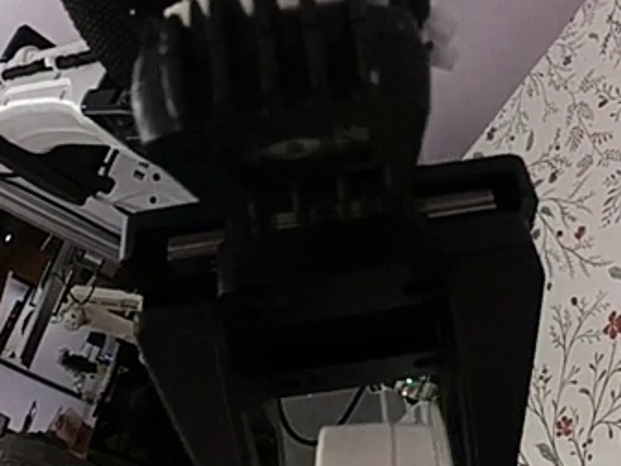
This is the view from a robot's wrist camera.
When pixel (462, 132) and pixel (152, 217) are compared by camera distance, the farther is pixel (462, 132).
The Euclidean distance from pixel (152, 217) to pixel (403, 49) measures 4 inches.
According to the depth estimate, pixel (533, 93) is 25 inches from the camera.
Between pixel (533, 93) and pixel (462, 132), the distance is 5 inches.
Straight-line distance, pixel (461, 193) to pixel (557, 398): 13 inches.
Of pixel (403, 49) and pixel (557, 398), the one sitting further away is pixel (557, 398).
